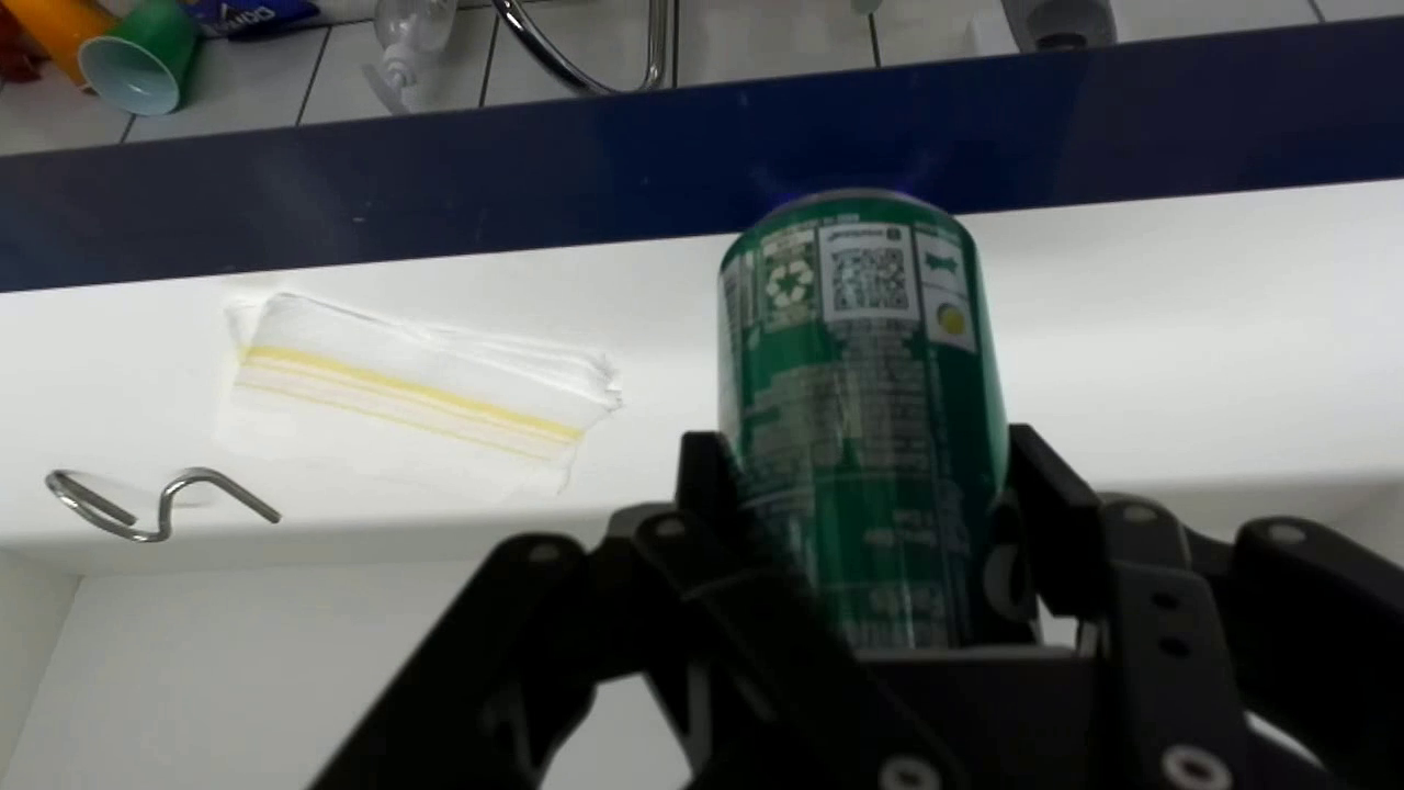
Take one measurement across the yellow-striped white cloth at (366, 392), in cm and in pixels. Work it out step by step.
True span ≈ 14.9 cm
Opposite edges: (238, 369), (583, 433)
Span in the image = √((583 - 238)² + (433 - 369)²) = 351 px
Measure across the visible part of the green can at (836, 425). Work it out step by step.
True span ≈ 5.1 cm
Opposite edges: (726, 438), (1003, 406)
Span in the image = √((1003 - 726)² + (438 - 406)²) = 279 px
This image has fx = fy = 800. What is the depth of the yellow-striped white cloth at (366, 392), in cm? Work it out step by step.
Distance from the camera = focal length · true span / span in the image = 800 · 14.9 / 351 = 34.0 cm
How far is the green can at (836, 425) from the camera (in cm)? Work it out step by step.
Distance from the camera = focal length · true span / span in the image = 800 · 5.1 / 279 = 14.6 cm
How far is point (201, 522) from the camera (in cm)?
50.4
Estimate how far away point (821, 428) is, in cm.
13.8
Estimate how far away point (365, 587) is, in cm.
57.0
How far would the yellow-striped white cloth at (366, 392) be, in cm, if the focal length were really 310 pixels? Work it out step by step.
Distance from the camera = focal length · true span / span in the image = 310 · 14.9 / 351 = 13.2 cm
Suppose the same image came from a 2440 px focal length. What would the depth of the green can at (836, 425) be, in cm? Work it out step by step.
Distance from the camera = focal length · true span / span in the image = 2440 · 5.1 / 279 = 44.6 cm
